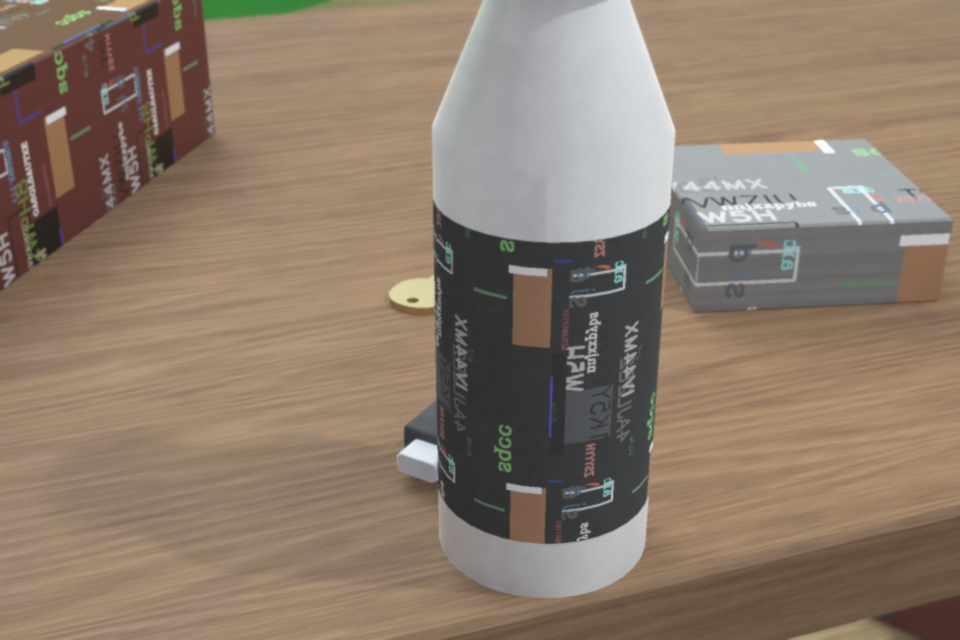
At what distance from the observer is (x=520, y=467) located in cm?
27.3

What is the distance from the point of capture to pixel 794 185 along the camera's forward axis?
1.409 ft

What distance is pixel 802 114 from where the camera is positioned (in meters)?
0.586

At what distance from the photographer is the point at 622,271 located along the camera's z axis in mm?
255

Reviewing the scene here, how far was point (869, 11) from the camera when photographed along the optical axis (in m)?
0.751

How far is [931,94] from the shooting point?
612 millimetres

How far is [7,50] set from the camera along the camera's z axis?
43.8 centimetres

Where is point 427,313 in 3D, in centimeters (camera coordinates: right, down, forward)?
(-1.7, -0.2, 40.9)

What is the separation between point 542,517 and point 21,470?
14.2cm

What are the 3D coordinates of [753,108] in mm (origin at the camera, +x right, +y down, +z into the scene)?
(125, -97, 593)

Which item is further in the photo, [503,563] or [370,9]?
[370,9]

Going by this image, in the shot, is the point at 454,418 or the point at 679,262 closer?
the point at 454,418

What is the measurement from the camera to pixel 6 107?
0.415 m

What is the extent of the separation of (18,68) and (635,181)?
254 mm

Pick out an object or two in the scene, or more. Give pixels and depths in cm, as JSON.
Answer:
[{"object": "box", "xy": [800, 228], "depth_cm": 40.1}]

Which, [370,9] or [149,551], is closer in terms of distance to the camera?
[149,551]

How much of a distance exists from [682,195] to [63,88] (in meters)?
0.213

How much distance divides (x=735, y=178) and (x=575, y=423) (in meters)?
0.193
